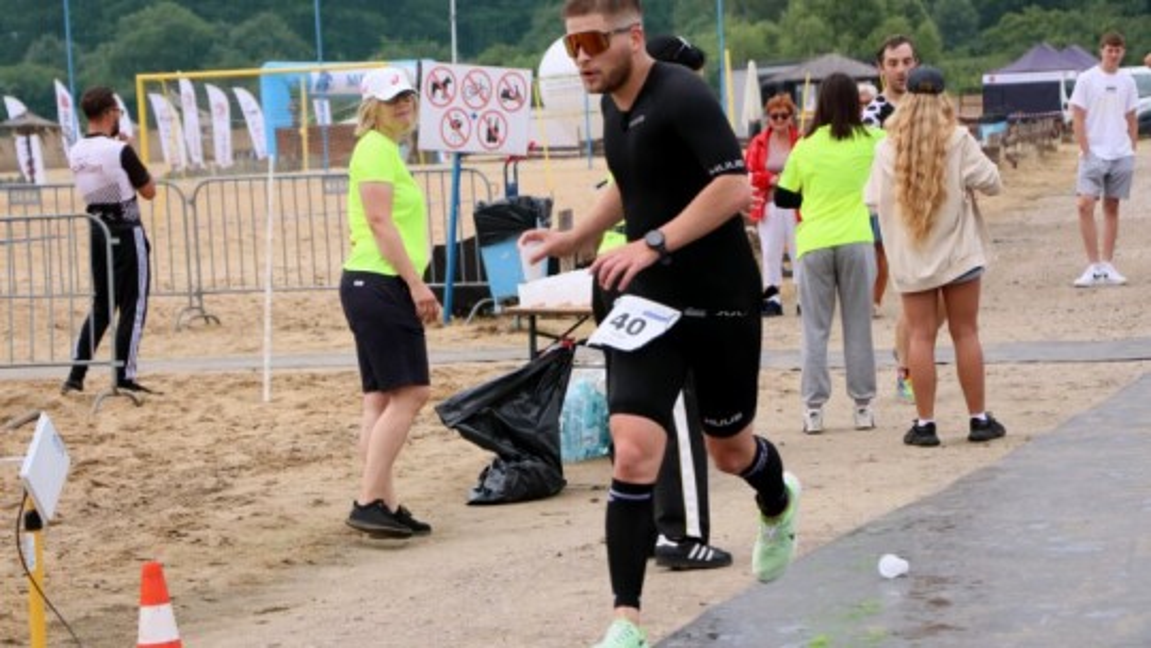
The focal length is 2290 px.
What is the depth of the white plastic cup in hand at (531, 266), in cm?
1625.8
